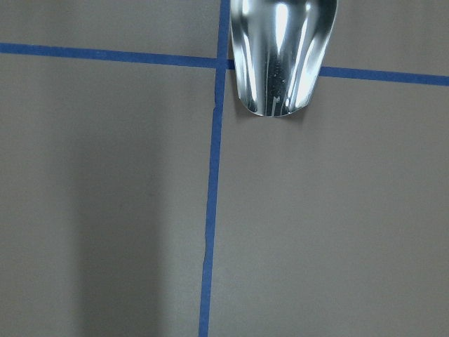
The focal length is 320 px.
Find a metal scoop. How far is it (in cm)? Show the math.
Location: (279, 36)
Opposite edges: (234, 58), (323, 58)
Apparent span = 323 - 234 = 89 px
Actual span ≈ 8.2 cm
Depth = focal length * actual span / apparent span = 320 * 8.2 / 89 = 29.5 cm
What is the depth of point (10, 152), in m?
0.324
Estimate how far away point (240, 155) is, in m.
0.334
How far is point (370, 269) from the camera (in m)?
0.348
